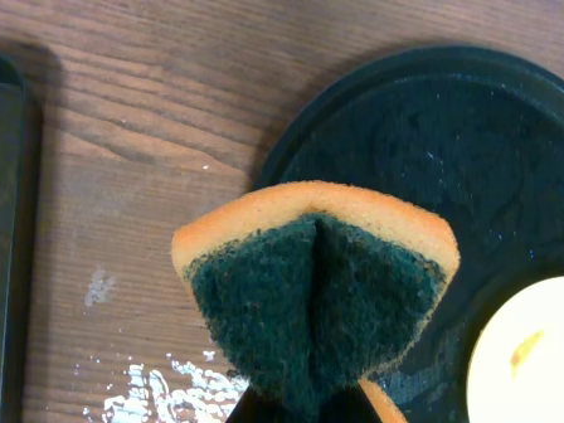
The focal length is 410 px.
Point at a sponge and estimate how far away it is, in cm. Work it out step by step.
Location: (317, 263)
Endpoints: (255, 191), (396, 362)
Apparent span = sqrt((396 - 255)**2 + (362 - 191)**2) = 222 px
Physical span ~ 3.9 cm
Depth = focal length * physical span / apparent span = 410 * 3.9 / 222 = 7.2 cm
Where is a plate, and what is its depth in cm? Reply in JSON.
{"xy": [451, 127], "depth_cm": 32.8}
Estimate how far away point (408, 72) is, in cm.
31.7
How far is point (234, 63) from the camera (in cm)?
29.8
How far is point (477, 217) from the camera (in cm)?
33.1
